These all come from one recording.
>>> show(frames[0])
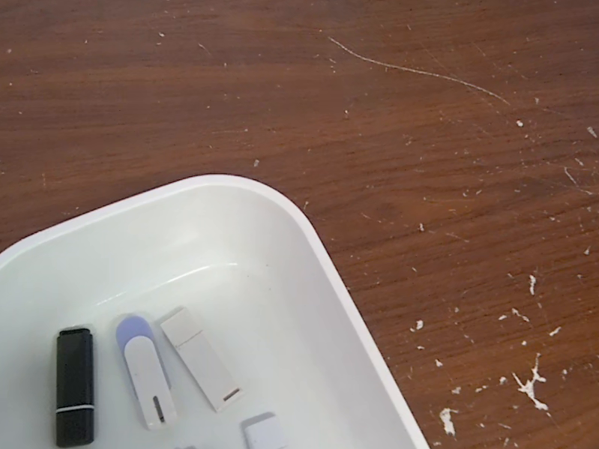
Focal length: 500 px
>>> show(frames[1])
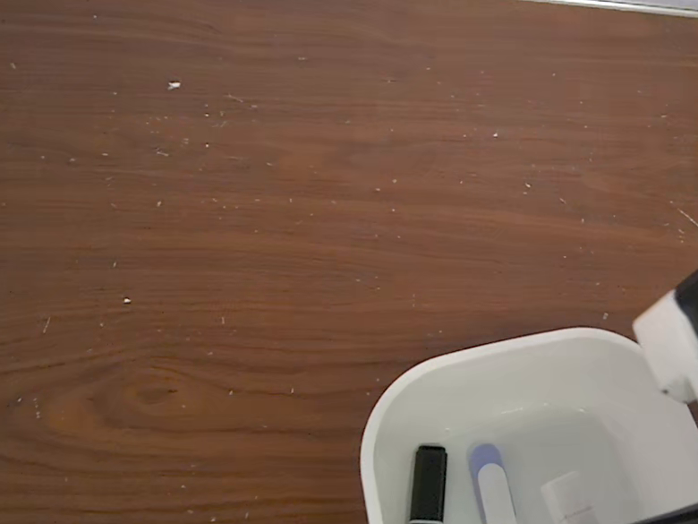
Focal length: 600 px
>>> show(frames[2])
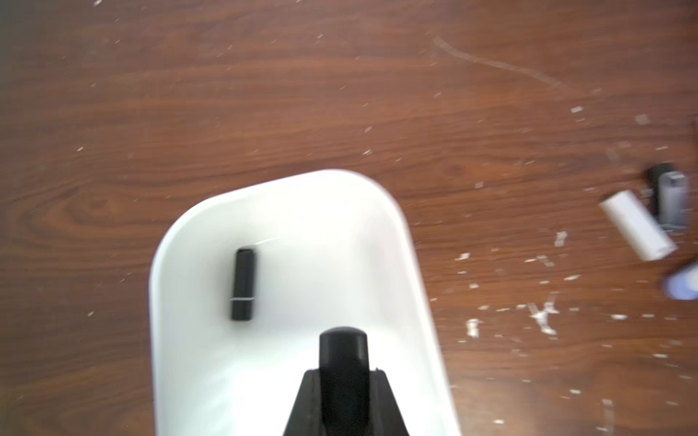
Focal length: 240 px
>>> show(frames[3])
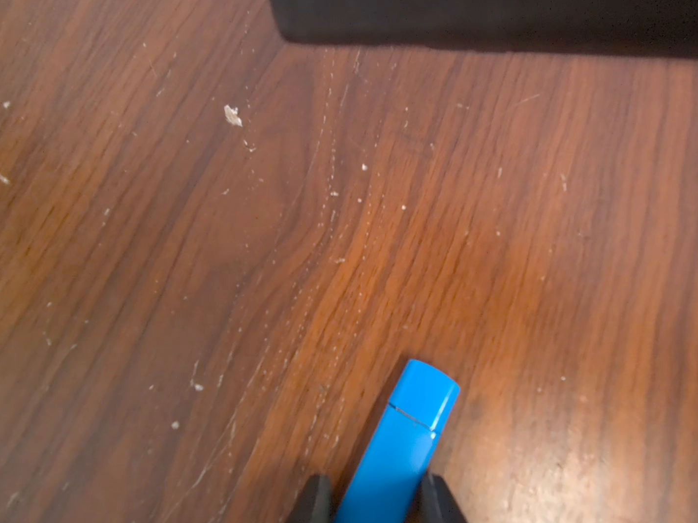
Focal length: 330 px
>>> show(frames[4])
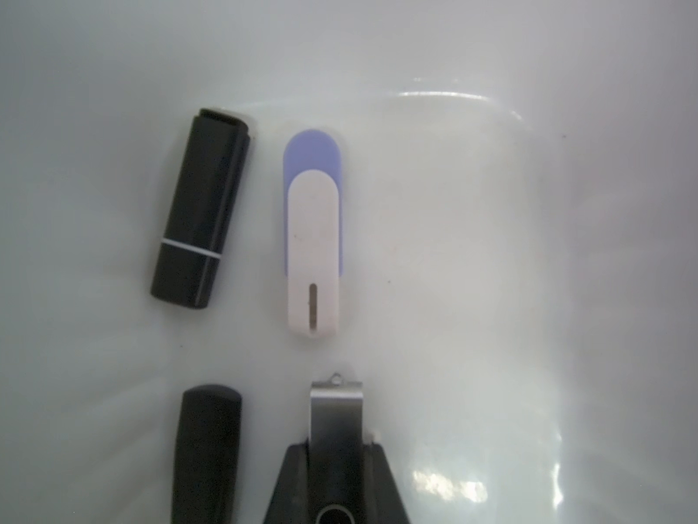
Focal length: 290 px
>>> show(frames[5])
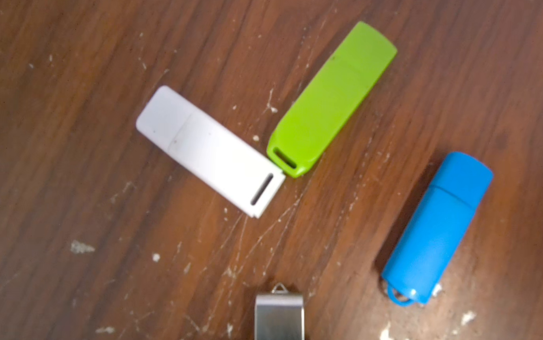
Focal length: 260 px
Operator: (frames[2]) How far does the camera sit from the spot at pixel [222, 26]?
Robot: Approximately 10.7 inches.
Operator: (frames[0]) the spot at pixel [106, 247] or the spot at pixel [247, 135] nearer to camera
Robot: The spot at pixel [106, 247].
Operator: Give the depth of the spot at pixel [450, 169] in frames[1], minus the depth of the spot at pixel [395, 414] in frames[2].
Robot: 14.9 inches.
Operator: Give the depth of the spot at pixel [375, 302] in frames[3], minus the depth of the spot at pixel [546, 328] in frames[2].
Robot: -3.8 inches.
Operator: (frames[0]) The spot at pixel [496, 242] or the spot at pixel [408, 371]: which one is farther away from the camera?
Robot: The spot at pixel [496, 242].
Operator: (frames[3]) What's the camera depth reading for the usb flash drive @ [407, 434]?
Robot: Approximately 3.4 inches.
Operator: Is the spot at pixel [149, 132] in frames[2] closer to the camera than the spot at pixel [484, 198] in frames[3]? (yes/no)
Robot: No.
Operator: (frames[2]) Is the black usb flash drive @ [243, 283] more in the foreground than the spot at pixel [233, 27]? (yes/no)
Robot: Yes.
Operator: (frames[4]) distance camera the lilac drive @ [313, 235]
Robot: Approximately 3.6 inches.
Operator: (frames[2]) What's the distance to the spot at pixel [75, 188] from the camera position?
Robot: Approximately 9.4 inches.
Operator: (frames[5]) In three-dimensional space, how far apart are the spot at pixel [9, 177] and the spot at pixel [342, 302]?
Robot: Approximately 5.4 inches.
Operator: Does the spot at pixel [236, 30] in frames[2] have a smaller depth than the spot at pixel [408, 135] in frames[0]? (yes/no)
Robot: Yes.
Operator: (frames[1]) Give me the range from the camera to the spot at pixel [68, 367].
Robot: Approximately 15.2 inches.
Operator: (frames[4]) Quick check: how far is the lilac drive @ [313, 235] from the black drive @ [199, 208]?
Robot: Approximately 1.4 inches.
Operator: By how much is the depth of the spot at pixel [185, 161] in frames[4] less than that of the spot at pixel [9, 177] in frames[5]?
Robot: 0.8 inches.
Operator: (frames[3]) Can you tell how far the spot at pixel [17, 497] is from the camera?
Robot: Approximately 4.1 inches.
